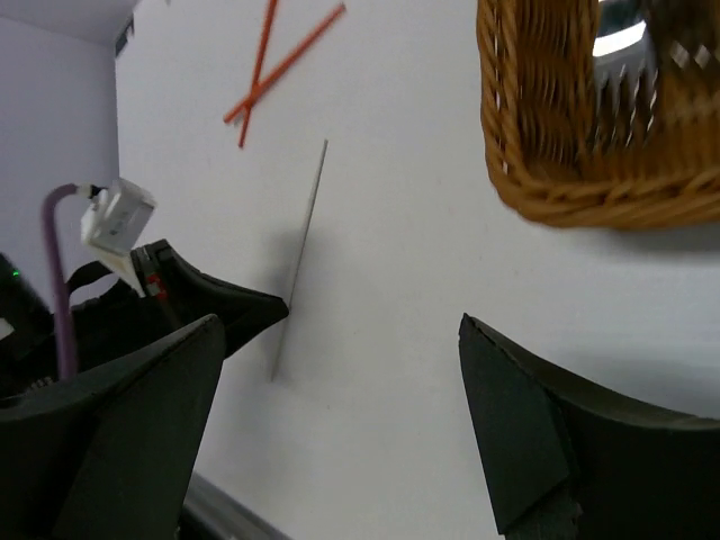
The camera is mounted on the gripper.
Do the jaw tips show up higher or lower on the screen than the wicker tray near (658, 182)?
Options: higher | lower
lower
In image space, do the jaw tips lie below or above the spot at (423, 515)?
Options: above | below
above
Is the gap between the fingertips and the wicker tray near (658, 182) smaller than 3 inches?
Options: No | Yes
No
